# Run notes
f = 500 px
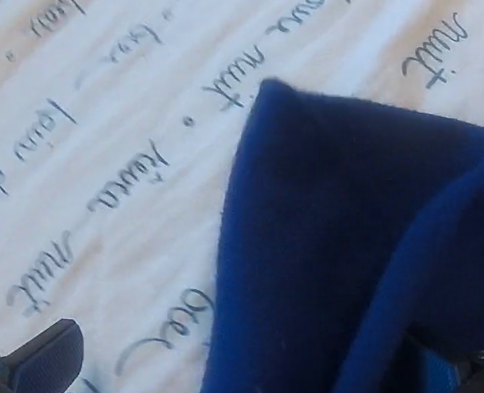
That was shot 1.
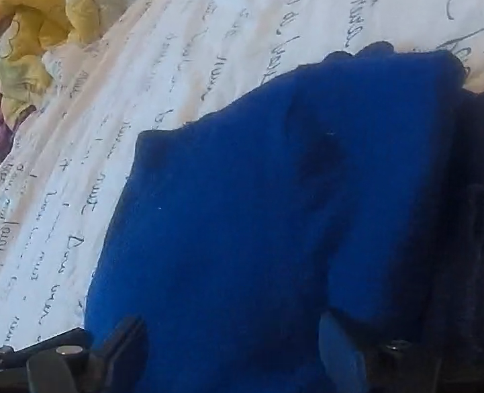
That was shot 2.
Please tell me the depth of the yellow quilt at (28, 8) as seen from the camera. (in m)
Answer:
0.878
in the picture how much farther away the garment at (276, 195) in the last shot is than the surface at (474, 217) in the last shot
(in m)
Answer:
0.057
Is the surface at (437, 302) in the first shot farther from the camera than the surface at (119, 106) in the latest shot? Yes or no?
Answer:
no
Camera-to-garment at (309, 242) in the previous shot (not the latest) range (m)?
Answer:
0.150
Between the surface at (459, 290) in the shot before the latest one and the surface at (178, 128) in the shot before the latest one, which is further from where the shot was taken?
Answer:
surface at (178, 128) in the shot before the latest one
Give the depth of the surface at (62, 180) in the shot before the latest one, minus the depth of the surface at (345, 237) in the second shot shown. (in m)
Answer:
0.079
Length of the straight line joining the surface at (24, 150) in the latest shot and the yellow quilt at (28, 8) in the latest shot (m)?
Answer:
0.374
